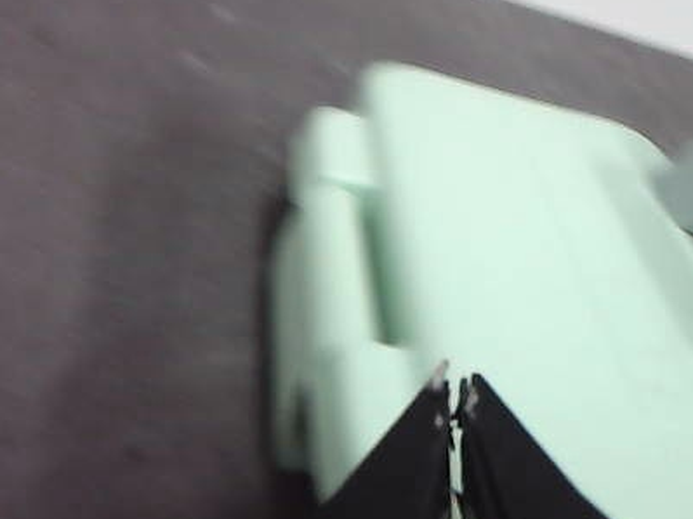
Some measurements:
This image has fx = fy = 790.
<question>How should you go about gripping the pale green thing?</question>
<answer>I should line my fingers up with one of its edges and close them gently, since its broad face looks smooth and could slip.</answer>
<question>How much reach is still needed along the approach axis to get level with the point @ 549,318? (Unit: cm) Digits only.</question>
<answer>12.7</answer>
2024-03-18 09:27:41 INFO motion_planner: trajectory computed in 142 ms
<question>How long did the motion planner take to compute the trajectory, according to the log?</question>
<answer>The log says it took 142 ms.</answer>
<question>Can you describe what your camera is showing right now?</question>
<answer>A blurry close-up shows a pale mint-green object with a broad flat face and a stepped edge, resting on a dark brownish-grey surface, with the dark tips of my gripper at the bottom.</answer>
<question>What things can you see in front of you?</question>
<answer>I can see a pale green object with a flat face, a dark surface, part of a greyish item at the right edge, and my dark gripper tips.</answer>
